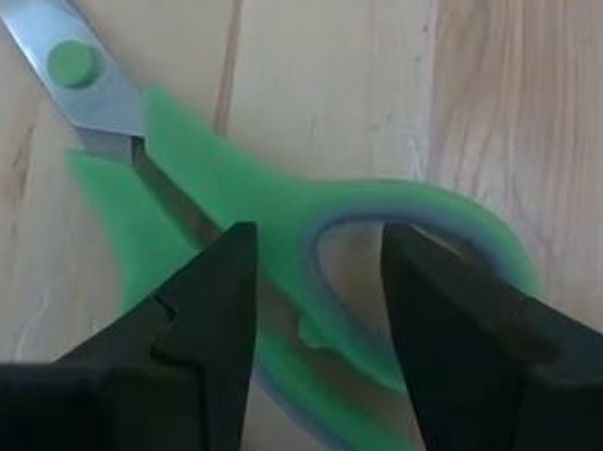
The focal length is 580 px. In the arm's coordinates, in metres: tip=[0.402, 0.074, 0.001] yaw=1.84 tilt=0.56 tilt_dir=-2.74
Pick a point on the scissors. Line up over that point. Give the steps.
Scissors: pixel (227, 207)
Spot straight below the gripper: (320, 245)
Error right in the picture ≈ -0.019 m
Error up in the picture ≈ 0.007 m
Picture right, in the arm's axes = (cos(yaw), sin(yaw)) = (cos(1.84), sin(1.84)) = (-0.266, 0.964)
Picture up, in the arm's axes = (-sin(yaw), cos(yaw)) = (-0.964, -0.266)
Move = error right × picture right + error up × picture up = -0.019 × (-0.266, 0.964) + 0.007 × (-0.964, -0.266) = (-0.002, -0.020) m
Target = tip + move = (0.402, 0.074) + (-0.002, -0.020) = (0.400, 0.054) m
Distance to move = √((-0.002)² + (-0.020)²) = 0.02010 m
Lined up already (within 0.02 m)? 0.02010 ≥ 0.02, so no
